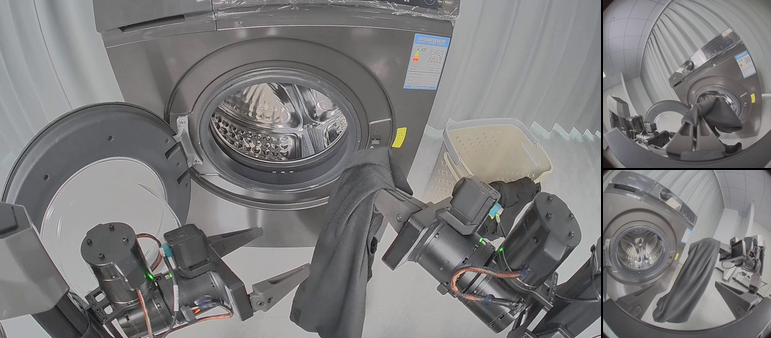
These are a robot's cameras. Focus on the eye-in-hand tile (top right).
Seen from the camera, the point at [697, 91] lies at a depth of 38.4 cm.
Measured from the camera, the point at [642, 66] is 266.0 cm away.
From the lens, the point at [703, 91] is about 34.6 cm away.
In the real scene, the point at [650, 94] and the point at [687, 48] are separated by 334.1 cm, point to point.
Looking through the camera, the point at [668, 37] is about 102.3 cm away.
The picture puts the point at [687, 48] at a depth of 85.2 cm.
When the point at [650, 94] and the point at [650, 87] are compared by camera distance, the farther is the point at [650, 94].
